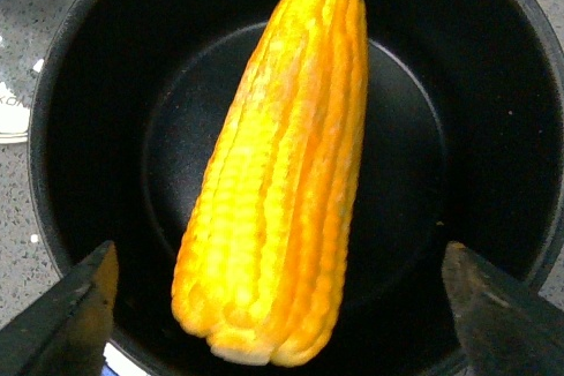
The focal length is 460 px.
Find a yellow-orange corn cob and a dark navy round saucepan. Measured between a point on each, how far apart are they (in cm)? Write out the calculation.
Yellow-orange corn cob: at (257, 288), depth ≈ 14.2 cm
Dark navy round saucepan: at (470, 164), depth ≈ 19.6 cm
Gap in the image plane ≈ 10.1 cm
Depth gap = 19.6 - 14.2 = 5.4 cm
Straight-line distance = sqrt(gap in the image plane^2 + depth gap^2) = sqrt(10.1^2 + 5.4^2) = 11.5 cm
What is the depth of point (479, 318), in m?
0.086
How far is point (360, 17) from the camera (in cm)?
18.7
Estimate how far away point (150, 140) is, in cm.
23.0
